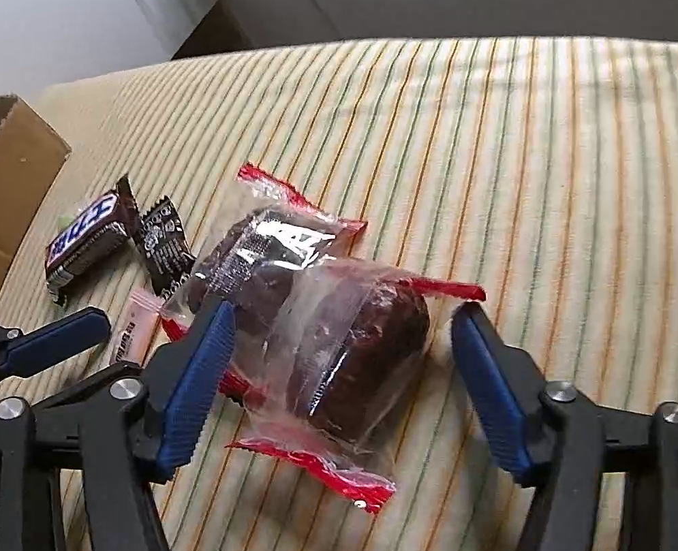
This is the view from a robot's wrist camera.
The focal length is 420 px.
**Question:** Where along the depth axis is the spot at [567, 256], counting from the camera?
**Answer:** Somewhere near 123 millimeters.

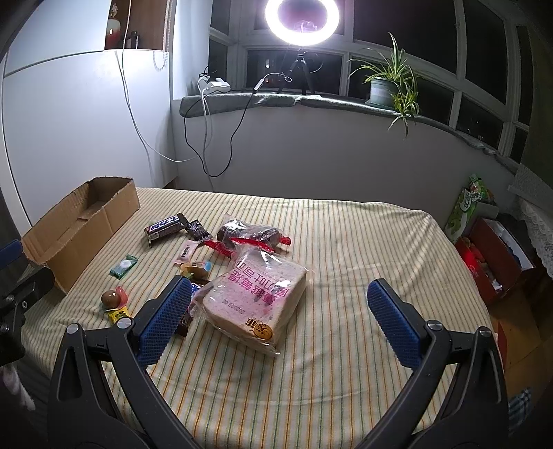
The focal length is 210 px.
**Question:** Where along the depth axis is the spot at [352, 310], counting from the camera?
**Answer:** Somewhere near 214 millimeters.

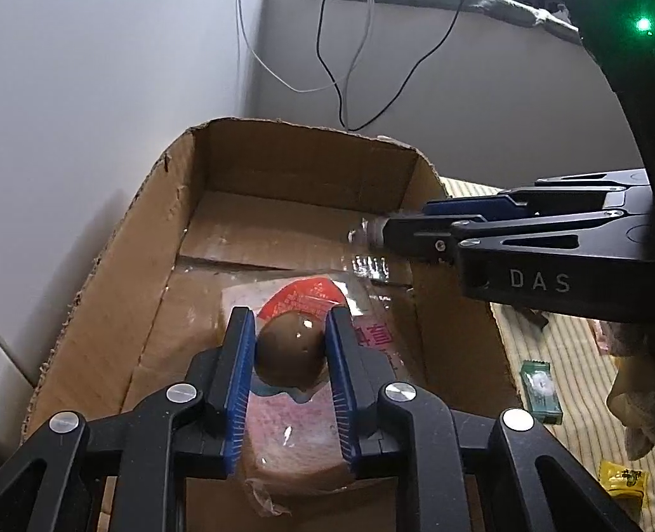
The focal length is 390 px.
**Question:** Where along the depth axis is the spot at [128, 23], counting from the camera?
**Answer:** Somewhere near 176 millimeters.

